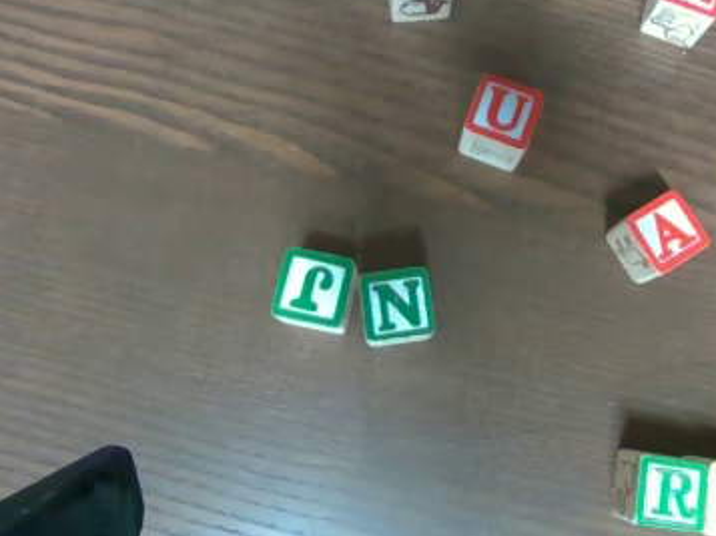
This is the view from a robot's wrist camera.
Question: To reach the green-faced cube at <315, 276>, does the green-edged cube at <658, 482> need to go left or right, judging by the image?
Answer: left

Question: Would the gripper's fingertips be short of the green-edged cube at <658, 482> after a 20 centimetres push forward? True or false?
Answer: false

Question: If we drive the gripper forward 20 centimetres, do the fingertips stop short of the point where they'd be even with the green-faced cube at <315, 276>? True or false?
Answer: false

Question: Down or up in the picture: which way must the green-edged cube at <658, 482> go to end up at the green-faced cube at <315, 276>?
Answer: up

